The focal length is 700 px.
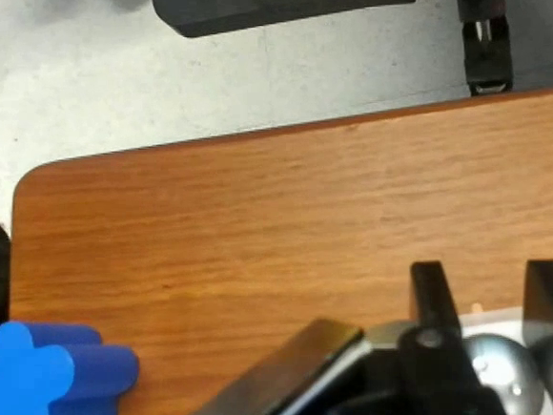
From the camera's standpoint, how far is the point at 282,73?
1.055 m

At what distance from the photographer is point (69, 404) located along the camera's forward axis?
0.823ft

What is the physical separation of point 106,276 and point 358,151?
0.113m

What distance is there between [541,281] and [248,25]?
0.237 meters

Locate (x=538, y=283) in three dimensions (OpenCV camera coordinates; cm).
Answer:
(6.0, 1.7, 15.3)

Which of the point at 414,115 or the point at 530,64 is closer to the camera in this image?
the point at 414,115

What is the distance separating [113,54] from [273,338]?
3.232 ft

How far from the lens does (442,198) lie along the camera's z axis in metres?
0.246

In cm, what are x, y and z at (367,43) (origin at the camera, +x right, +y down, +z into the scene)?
(13.3, -23.7, 101.4)

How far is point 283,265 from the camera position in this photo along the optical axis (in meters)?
0.264

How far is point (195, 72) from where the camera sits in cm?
110.8

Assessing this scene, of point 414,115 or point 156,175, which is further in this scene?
point 156,175

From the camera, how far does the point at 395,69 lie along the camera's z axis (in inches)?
39.11

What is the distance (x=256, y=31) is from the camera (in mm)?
1082

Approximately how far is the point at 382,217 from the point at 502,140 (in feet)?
0.168

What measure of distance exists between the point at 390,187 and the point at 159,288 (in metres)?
0.099

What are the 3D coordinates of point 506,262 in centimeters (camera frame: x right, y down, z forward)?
(8.0, 1.9, 23.4)

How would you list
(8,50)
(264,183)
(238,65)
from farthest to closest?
(8,50)
(238,65)
(264,183)

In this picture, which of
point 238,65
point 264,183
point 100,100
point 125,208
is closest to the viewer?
point 264,183

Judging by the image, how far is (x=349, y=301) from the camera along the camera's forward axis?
0.252 meters

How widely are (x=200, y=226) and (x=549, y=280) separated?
0.160 meters

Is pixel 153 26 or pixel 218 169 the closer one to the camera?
pixel 218 169

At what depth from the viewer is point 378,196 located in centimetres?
25.5
